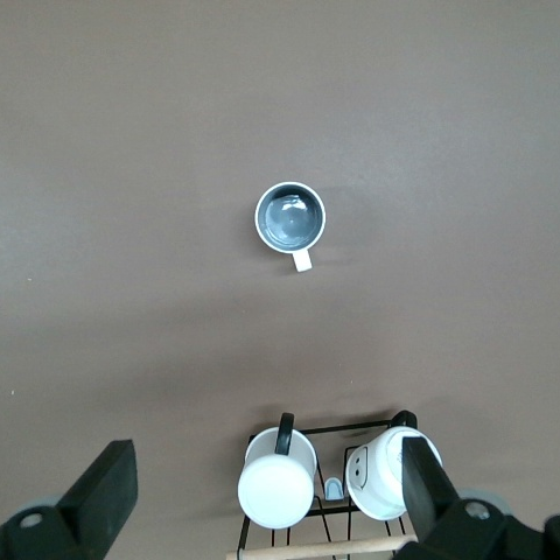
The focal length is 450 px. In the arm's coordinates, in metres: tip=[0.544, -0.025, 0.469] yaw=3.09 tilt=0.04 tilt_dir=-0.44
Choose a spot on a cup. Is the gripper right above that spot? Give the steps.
Cup: pixel (277, 481)
Where the gripper would land: (299, 289)
Error right in the picture: about -0.025 m
Error up in the picture: about -0.193 m
Picture right, in the arm's axes = (cos(yaw), sin(yaw)) = (cos(3.09), sin(3.09)) = (-0.999, 0.052)
Picture up, in the arm's axes = (-sin(yaw), cos(yaw)) = (-0.052, -0.999)
Move = error right * picture right + error up * picture up = -0.025 * (-0.999, 0.052) + (-0.193) * (-0.052, -0.999) = (0.035, 0.192) m
Goal = tip + move = (0.544, -0.025) + (0.035, 0.192) = (0.579, 0.167) m
Length of the move = sqrt(0.035^2 + 0.192^2) = 0.195 m
Lined up (within 0.02 m)? 0.195 >= 0.02, so no
